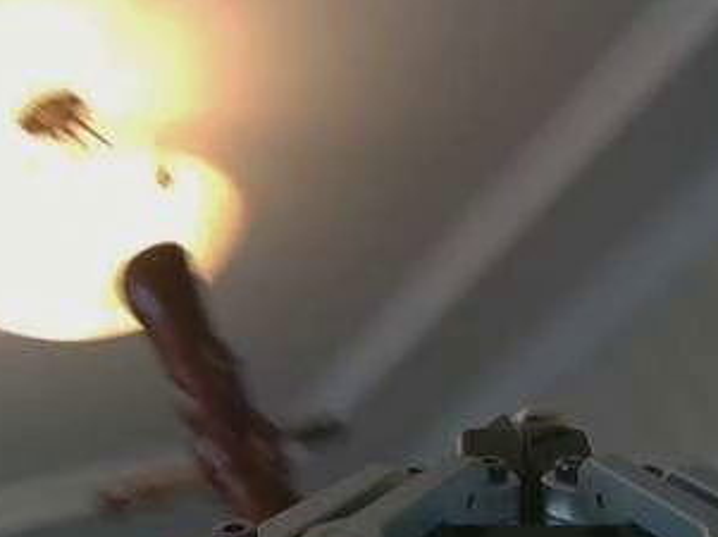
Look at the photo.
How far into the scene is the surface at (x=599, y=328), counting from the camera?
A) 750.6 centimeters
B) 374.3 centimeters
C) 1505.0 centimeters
B)
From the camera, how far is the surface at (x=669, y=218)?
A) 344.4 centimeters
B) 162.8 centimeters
A)
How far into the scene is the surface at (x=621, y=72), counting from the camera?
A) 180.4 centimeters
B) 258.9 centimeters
B)
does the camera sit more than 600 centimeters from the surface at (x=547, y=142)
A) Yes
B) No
B)
